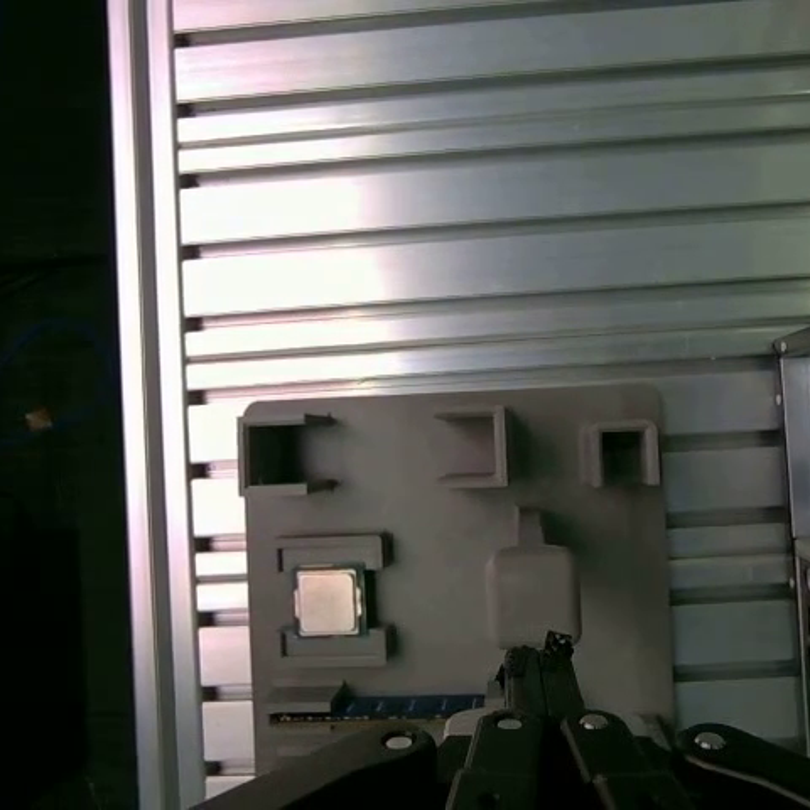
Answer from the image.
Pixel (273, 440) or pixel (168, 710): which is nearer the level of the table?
Pixel (168, 710)
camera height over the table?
Approx. 36 cm
